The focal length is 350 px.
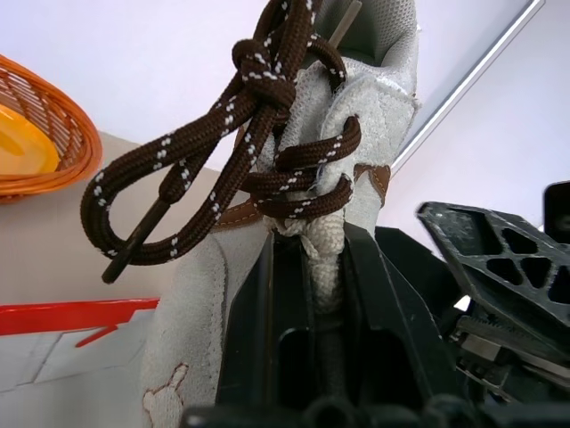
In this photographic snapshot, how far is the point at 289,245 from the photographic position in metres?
0.075

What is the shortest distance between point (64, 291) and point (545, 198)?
362 mm

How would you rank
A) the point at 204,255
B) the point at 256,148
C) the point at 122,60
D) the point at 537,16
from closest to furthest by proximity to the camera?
1. the point at 256,148
2. the point at 204,255
3. the point at 122,60
4. the point at 537,16

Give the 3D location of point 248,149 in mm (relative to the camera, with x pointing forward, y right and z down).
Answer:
(68, -7, -13)

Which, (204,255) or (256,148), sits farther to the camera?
(204,255)

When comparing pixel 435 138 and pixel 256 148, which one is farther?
pixel 435 138

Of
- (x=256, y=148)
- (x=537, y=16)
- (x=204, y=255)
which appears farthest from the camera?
(x=537, y=16)

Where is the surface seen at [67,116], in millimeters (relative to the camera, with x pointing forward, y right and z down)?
(408, -254, -116)

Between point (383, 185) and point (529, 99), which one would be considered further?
point (529, 99)

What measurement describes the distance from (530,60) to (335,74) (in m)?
1.117

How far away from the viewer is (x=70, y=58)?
58.6 centimetres

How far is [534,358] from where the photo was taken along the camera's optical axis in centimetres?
11.2

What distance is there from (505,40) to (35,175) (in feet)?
3.514

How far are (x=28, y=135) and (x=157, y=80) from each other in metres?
0.337

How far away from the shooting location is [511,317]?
9.9 centimetres

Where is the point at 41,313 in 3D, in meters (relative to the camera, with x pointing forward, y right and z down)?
(0.206, -0.144, 0.058)

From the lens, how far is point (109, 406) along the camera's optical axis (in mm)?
259

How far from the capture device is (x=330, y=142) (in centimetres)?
7.3

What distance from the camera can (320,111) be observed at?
0.268 ft

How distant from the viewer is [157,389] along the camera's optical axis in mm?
100

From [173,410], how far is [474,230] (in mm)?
99

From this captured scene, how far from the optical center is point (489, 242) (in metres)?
0.104

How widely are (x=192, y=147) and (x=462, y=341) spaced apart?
0.132 m
